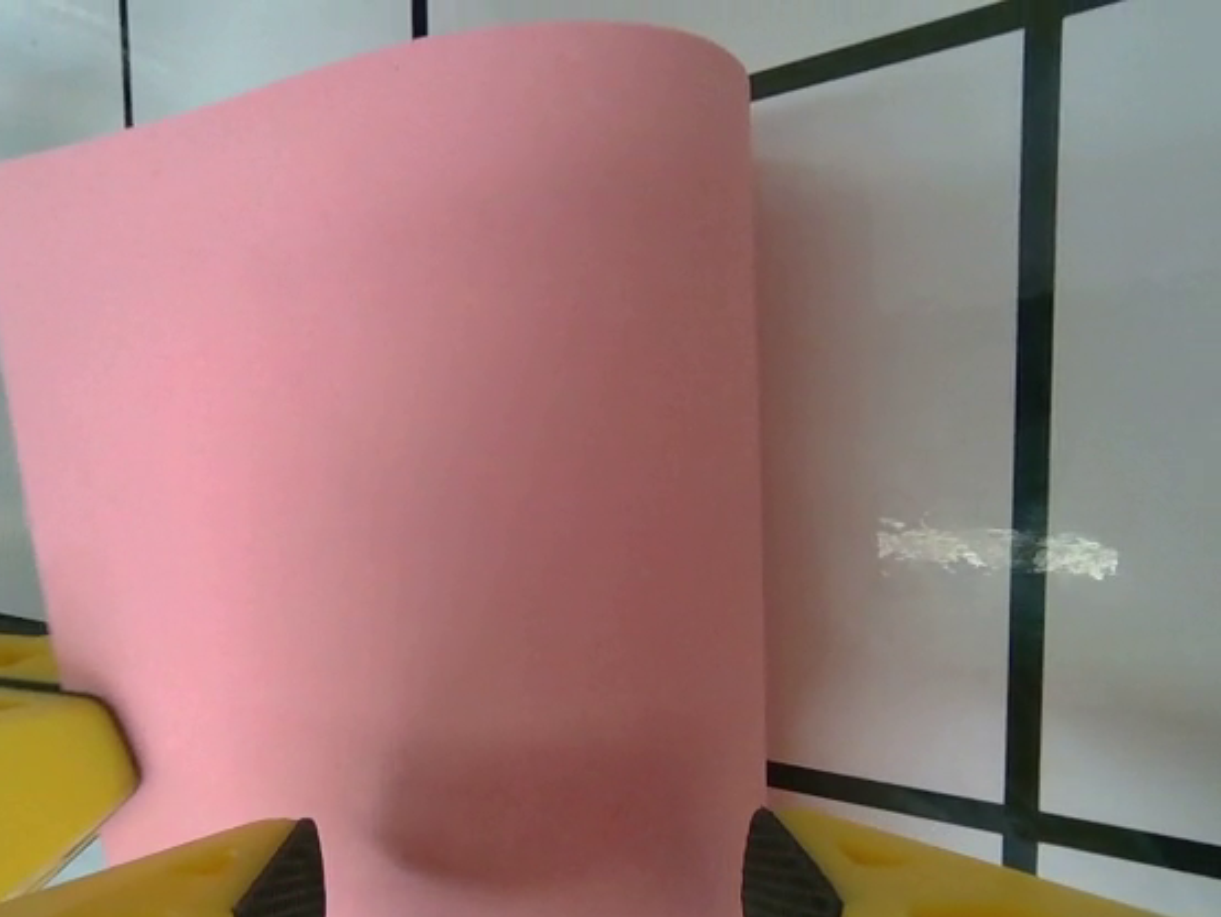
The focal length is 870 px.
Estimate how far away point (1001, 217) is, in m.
0.107
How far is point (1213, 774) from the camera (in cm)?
9.8
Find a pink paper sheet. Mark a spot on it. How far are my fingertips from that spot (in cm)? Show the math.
Where the fingertips would meet: pixel (534, 859), depth ≈ 9.3 cm
Pink paper sheet: pixel (380, 342), depth ≈ 9.4 cm
Ahead = object depth − fingertip depth = 9.4 − 9.3 = 0.1 cm
Right of the fingertips ≈ -1.7 cm
Down from the fingertips ≈ -5.6 cm
Straight-line distance = √(ahead² + right² + down²) = √(0.1² + (-1.7)² + (-5.6)²) = 5.9 cm
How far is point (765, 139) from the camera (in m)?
0.123
